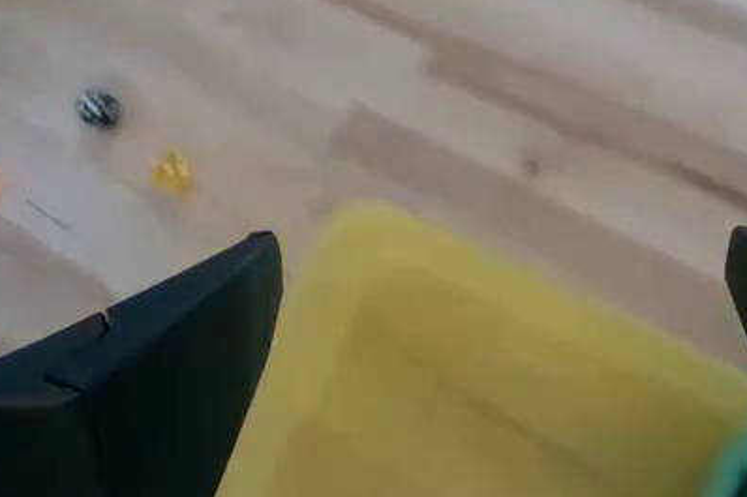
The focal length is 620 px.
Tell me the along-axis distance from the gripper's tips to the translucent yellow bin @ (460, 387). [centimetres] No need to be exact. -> 11 cm
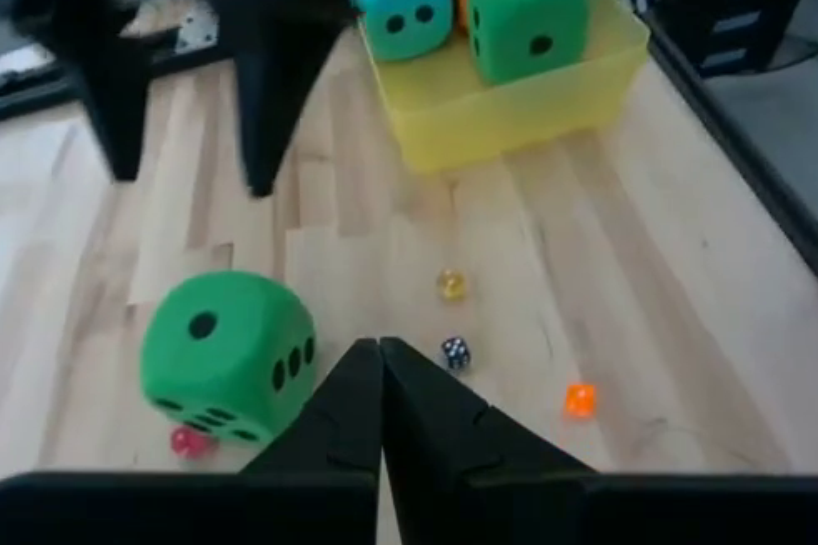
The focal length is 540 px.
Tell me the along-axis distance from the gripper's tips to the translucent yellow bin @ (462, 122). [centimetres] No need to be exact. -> 31 cm
